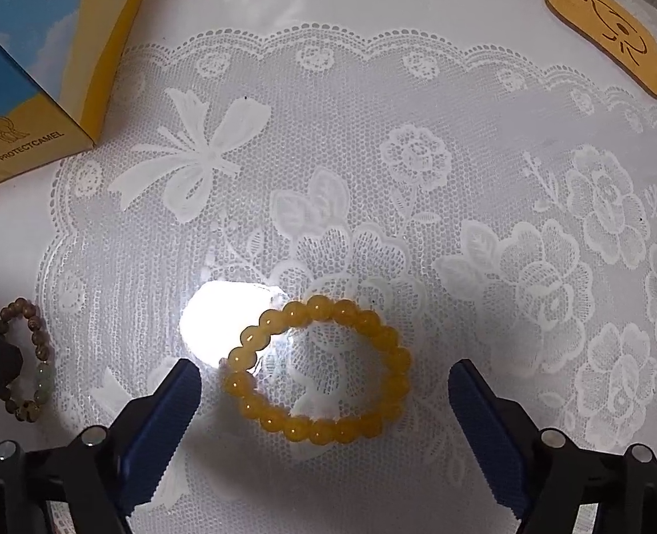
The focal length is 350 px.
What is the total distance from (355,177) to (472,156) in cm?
5.9

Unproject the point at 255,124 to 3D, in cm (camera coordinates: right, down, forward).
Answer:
(-3.4, -6.7, 15.4)

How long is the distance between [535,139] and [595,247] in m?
0.07

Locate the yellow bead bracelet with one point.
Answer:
(319, 372)

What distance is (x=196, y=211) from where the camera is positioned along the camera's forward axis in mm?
146

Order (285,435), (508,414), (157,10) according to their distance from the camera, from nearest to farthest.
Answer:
(508,414) < (285,435) < (157,10)

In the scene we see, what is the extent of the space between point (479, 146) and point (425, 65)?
5.5cm

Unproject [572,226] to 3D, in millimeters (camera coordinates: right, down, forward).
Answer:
(125, -21, 148)

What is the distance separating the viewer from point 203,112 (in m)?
0.15

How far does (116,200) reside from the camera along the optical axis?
147 mm

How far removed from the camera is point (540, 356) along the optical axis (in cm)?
13.6

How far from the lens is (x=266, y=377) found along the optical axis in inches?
5.28

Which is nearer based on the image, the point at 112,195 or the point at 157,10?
the point at 112,195

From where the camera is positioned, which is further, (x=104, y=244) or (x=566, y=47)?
(x=566, y=47)

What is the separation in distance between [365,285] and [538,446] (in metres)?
0.09

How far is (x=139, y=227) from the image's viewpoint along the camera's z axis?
14.4 centimetres

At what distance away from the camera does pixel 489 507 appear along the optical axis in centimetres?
12.3

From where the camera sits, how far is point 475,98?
0.524 ft
